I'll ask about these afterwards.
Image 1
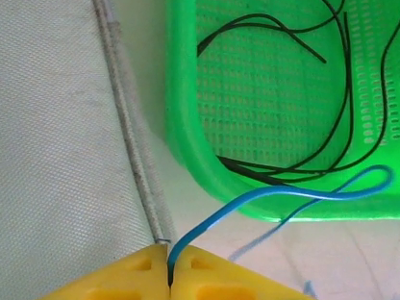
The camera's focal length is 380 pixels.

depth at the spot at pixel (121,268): 8 cm.
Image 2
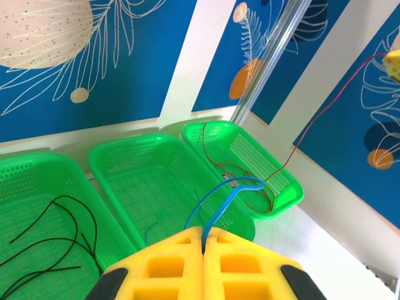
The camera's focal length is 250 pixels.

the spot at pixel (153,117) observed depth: 68 cm.
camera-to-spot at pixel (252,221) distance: 56 cm.
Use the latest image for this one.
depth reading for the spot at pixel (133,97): 58 cm.
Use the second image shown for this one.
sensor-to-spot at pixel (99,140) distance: 60 cm.
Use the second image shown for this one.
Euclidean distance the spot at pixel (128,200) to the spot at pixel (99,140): 16 cm.
